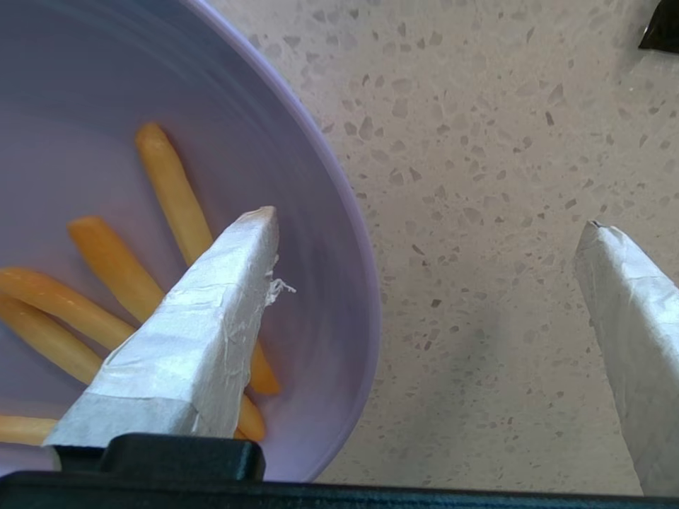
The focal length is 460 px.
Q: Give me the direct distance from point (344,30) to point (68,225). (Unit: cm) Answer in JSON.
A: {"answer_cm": 9.7}
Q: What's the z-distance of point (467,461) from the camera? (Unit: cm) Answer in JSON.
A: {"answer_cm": 19.0}
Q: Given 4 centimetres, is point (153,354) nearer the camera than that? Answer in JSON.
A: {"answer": false}
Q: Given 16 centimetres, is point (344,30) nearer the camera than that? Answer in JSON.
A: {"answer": true}
